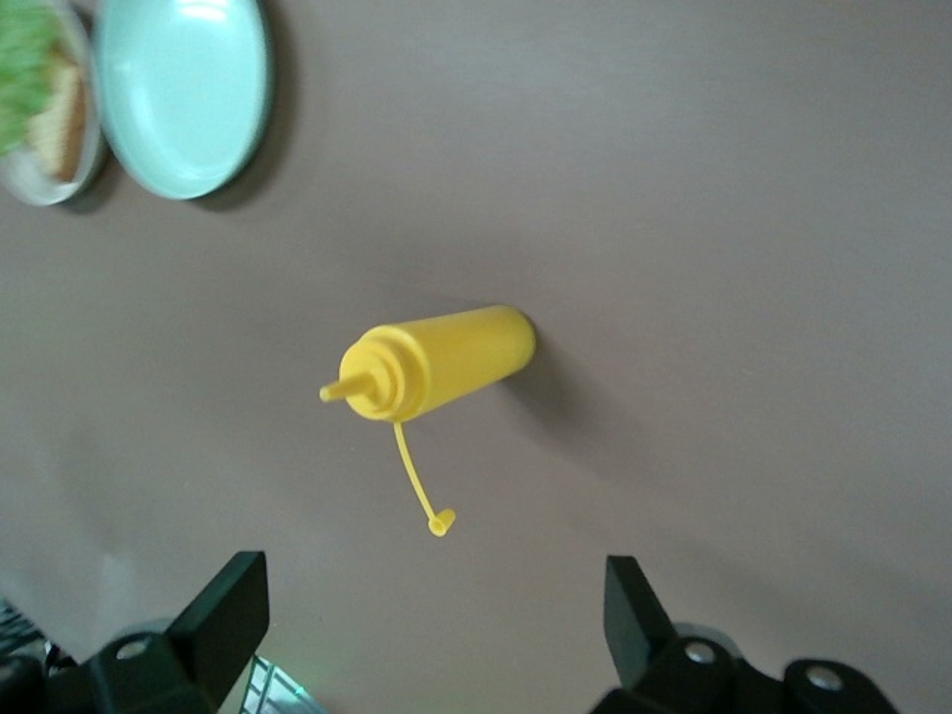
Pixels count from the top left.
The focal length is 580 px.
how much to move the arm left or right and up or down so it lines up with the yellow squeeze bottle
Roughly is fine. About 21 mm left and 44 mm up.
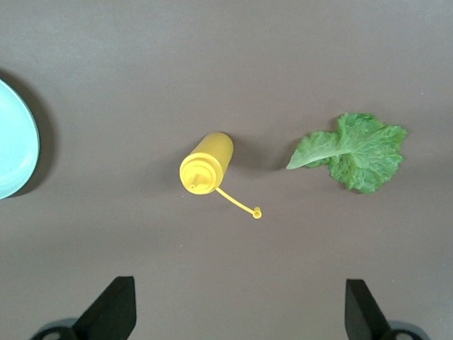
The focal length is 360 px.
how much to move the arm left or right and up or down so it lines up with the yellow squeeze bottle
Roughly is fine. About 55 mm left and 19 mm up.
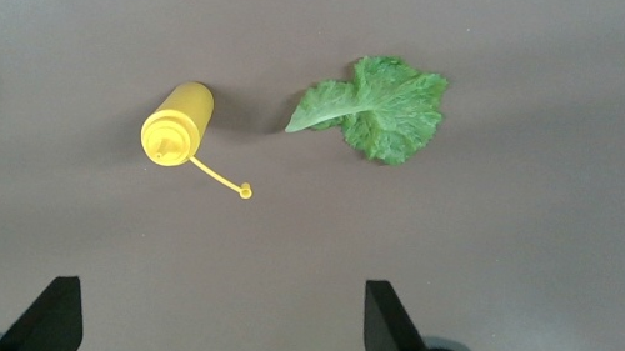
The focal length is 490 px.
how much to move the arm left or right and up or down so it lines up with the yellow squeeze bottle
Roughly is fine. About 53 mm left and 24 mm up.
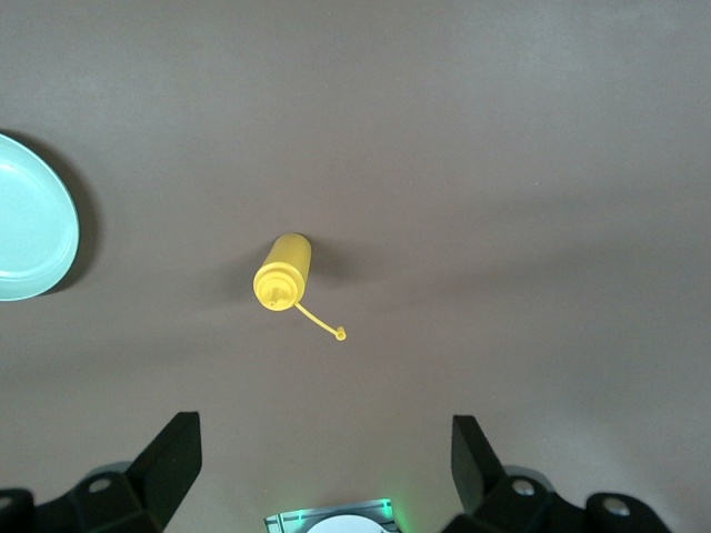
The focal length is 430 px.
how much to move the arm left or right and up or down so it lines up with the yellow squeeze bottle
Roughly is fine. About 56 mm left and 23 mm up.
